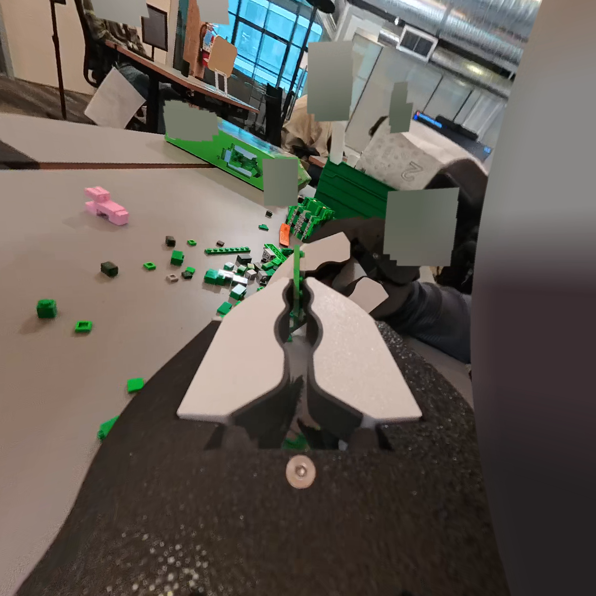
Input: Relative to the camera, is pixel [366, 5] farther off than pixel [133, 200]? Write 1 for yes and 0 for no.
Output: 1
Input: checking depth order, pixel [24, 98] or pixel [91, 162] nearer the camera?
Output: pixel [91, 162]
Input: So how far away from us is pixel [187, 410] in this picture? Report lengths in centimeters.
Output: 6.4 cm
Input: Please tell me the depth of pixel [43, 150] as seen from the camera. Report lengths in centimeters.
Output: 32.9 cm
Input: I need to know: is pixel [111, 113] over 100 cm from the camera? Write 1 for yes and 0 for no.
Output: 1
